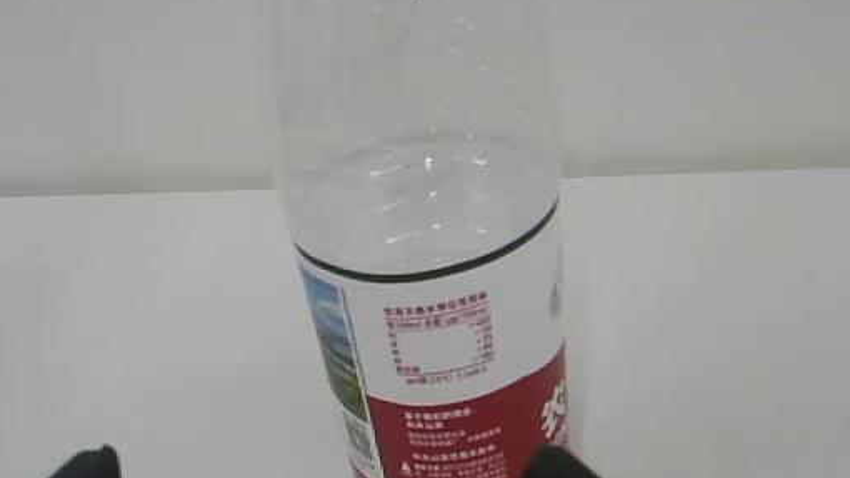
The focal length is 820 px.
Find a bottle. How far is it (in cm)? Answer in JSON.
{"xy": [419, 179], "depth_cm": 16.5}
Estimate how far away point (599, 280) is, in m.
0.35
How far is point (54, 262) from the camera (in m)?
0.47
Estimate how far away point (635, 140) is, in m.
0.42
